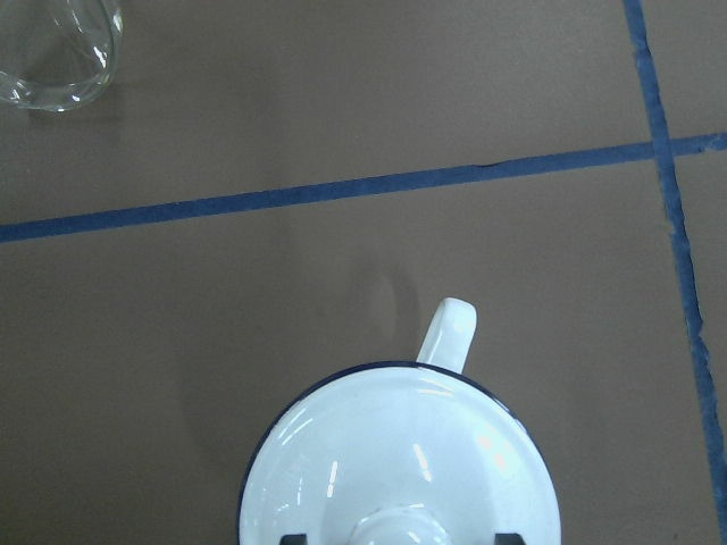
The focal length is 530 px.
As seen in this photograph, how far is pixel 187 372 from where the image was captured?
286mm

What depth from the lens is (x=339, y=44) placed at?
0.30 meters

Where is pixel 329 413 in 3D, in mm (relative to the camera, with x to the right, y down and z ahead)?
(-12, 49, 187)

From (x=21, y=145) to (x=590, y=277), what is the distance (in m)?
0.33

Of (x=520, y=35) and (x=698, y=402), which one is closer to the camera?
(x=698, y=402)

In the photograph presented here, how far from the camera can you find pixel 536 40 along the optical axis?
0.30 meters

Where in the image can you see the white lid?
[399,453]

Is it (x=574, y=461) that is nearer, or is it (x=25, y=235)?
(x=574, y=461)

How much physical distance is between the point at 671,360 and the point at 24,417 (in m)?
0.35

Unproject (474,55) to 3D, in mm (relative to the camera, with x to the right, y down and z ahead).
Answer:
(62, -123, 296)

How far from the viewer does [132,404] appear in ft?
0.94

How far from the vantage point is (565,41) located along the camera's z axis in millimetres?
295

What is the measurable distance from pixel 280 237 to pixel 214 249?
37 mm

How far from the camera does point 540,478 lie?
0.601 feet

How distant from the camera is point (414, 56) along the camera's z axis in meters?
0.30

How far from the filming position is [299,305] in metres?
0.29

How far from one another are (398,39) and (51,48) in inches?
7.91
